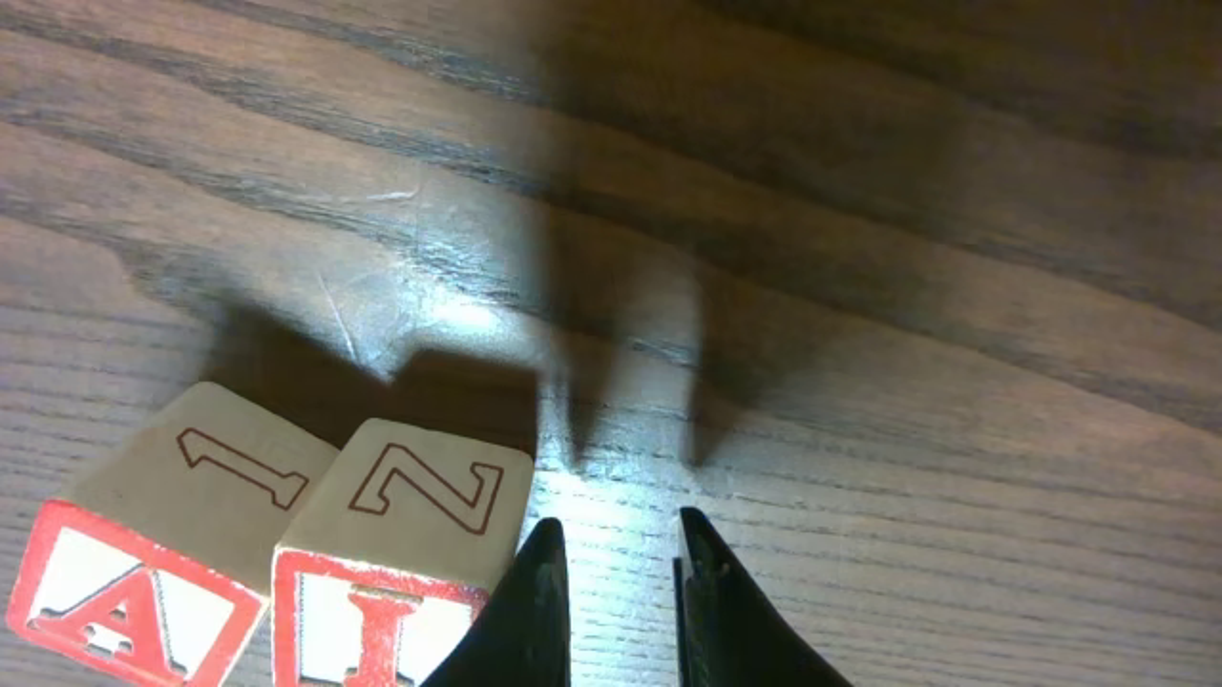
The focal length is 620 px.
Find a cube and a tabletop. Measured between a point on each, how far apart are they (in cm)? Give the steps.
Cube: pixel (153, 554), depth: about 8.4 cm
Tabletop: pixel (917, 287), depth: about 9.0 cm
Offset in the image plane: about 11.3 cm
Depth offset = 9.0 - 8.4 = 0.6 cm
Straight-line distance = sqrt(offset in the image plane^2 + depth offset^2) = sqrt(11.3^2 + 0.6^2) = 11.3 cm
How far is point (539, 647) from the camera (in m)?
0.066
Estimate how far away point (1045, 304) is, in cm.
9.0
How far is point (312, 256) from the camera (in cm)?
9.2
